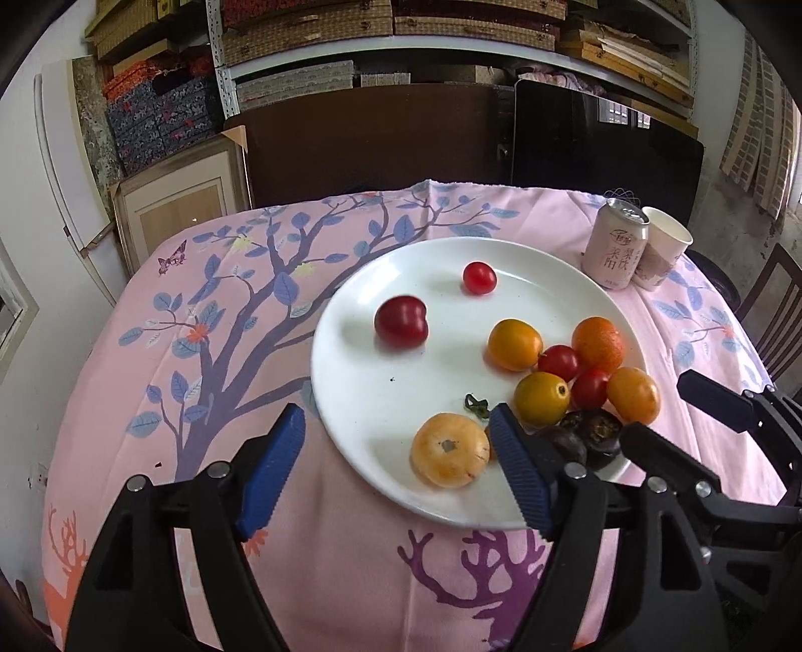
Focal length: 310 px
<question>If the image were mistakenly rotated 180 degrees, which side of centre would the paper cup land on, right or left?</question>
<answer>left</answer>
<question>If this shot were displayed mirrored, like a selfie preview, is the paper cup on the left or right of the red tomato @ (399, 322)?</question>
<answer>left</answer>
